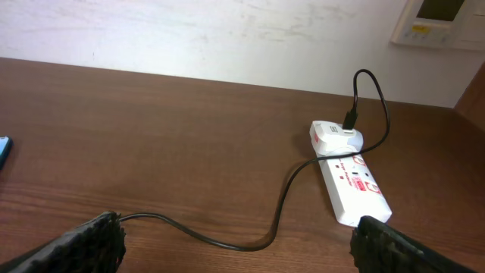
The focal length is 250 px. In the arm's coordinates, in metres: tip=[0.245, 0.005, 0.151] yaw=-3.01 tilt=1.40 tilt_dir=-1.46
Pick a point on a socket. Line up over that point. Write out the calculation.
Socket: pixel (352, 186)
Where the gripper would land: below the image
Gap right in the image ≈ 0.157 m
Gap up in the image ≈ 0.168 m
Image right, in the arm's axes = (cos(yaw), sin(yaw)) = (cos(-3.01), sin(-3.01)) = (-0.991, -0.131)
Image up, in the arm's axes = (-sin(yaw), cos(yaw)) = (0.131, -0.991)
Move = gap right × image right + gap up × image up = 0.157 × (-0.991, -0.131) + 0.168 × (0.131, -0.991) = (-0.134, -0.187) m
Goal = tip + move = (0.245, 0.005) + (-0.134, -0.187) = (0.111, -0.182) m
Length of the move = √((-0.134)² + (-0.187)²) = 0.230 m
Lined up already (within 0.02 m)? 0.230 ≥ 0.02, so no
